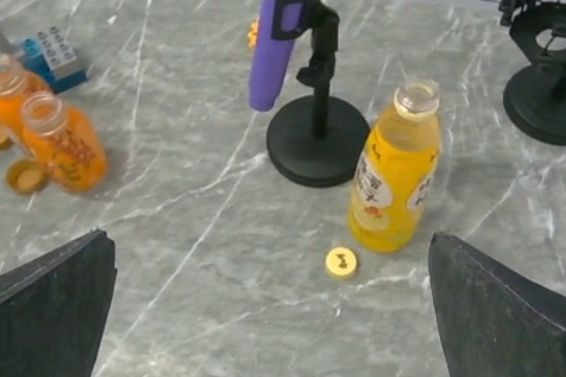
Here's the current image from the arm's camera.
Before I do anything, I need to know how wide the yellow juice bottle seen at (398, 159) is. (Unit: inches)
I'd put it at 2.2 inches.
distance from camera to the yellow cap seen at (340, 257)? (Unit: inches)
About 21.0 inches.
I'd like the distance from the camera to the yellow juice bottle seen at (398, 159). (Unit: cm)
41.3 centimeters.
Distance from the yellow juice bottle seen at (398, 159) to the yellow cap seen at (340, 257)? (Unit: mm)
Close to 155 millimeters.
